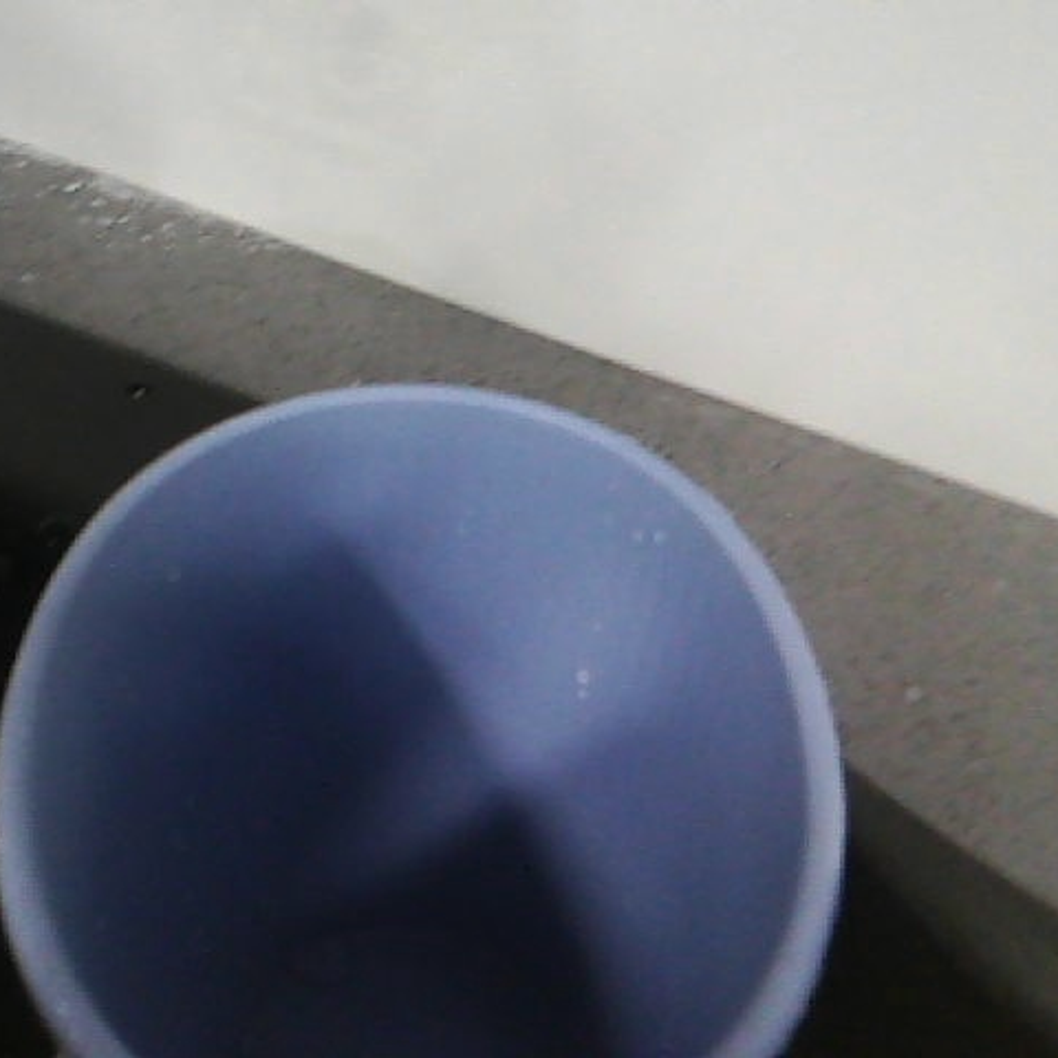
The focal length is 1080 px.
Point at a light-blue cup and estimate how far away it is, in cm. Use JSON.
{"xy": [417, 739], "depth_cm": 15.2}
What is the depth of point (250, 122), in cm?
40.2
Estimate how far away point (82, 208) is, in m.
0.425
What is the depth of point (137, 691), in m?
0.120
